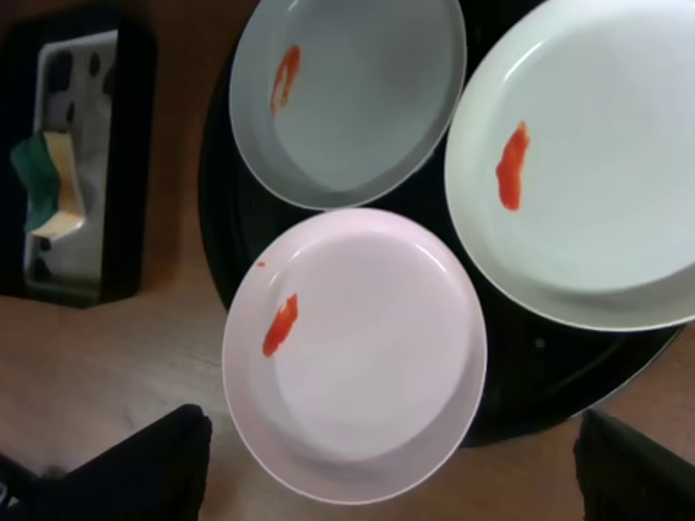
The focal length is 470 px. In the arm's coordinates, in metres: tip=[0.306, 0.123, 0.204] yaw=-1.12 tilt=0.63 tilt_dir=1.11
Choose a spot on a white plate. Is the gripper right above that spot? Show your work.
White plate: pixel (678, 99)
Going straight down, the gripper lands at: (530, 334)
Error right in the image ≈ 0.082 m
Error up in the image ≈ 0.133 m
Image right, in the arm's axes = (cos(yaw), sin(yaw)) = (cos(-1.12), sin(-1.12)) = (0.436, -0.900)
Image up, in the arm's axes = (-sin(yaw), cos(yaw)) = (0.900, 0.436)
Move = error right * image right + error up * image up = 0.082 * (0.436, -0.900) + 0.133 * (0.900, 0.436) = (0.155, -0.016) m
New position = tip + move = (0.306, 0.123) + (0.155, -0.016) = (0.461, 0.107) m
Length of the move = sqrt(0.155^2 + (-0.016)^2) = 0.156 m
Lined up (within 0.02 m)? 0.156 >= 0.02, so no
